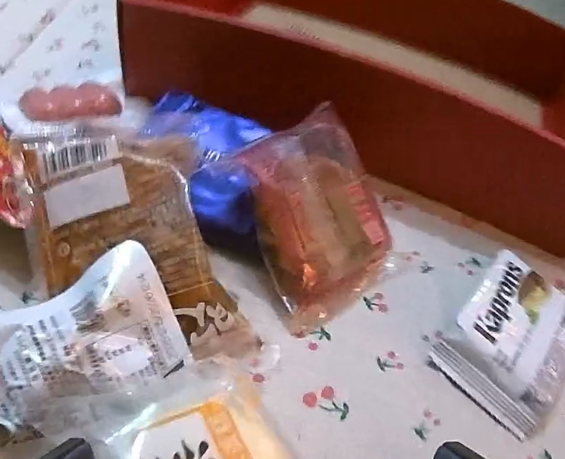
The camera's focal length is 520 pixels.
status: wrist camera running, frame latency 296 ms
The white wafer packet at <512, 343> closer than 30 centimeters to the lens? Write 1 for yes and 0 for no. 1
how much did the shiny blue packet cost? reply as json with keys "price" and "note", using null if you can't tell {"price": null, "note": "can't tell the price from the photo"}
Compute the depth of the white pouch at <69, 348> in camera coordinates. Approximately 16.6 centimeters.
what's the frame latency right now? 296 ms
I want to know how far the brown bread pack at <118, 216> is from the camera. About 20.4 centimeters from the camera.
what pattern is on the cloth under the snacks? small red cherries with green leaves
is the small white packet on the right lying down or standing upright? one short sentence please the small white packet is lying down on the cloth.
